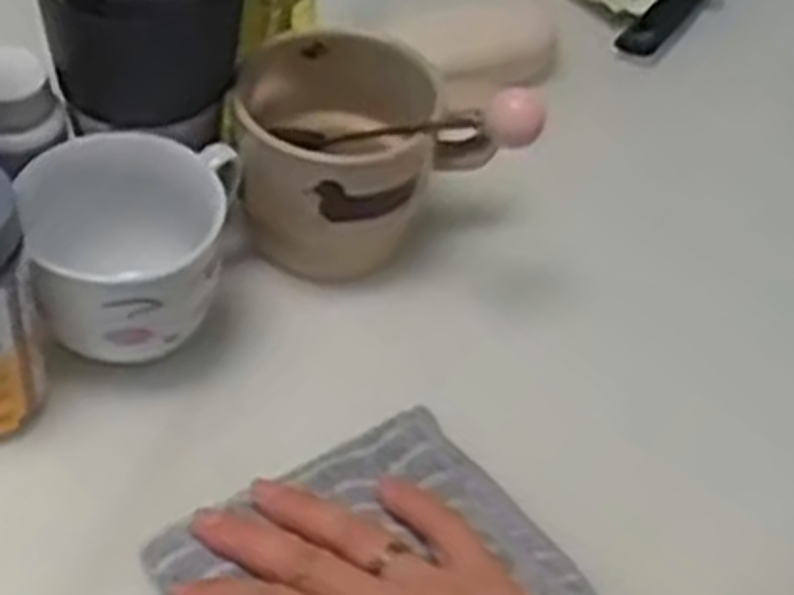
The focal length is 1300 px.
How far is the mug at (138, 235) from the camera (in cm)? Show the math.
Endpoints: (124, 132), (124, 366)
Physical size ≈ 9.5 cm
Size in the image = 366 - 132 = 234 px
Distance from the camera = focal length * physical size / size in the image = 1300 * 9.5 / 234 = 52.8 cm
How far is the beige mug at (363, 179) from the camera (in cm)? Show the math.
Endpoints: (432, 69), (256, 248)
Physical size ≈ 10.8 cm
Size in the image = sqrt((432 - 256)^2 + (248 - 69)^2) = 251 px
Distance from the camera = focal length * physical size / size in the image = 1300 * 10.8 / 251 = 55.9 cm
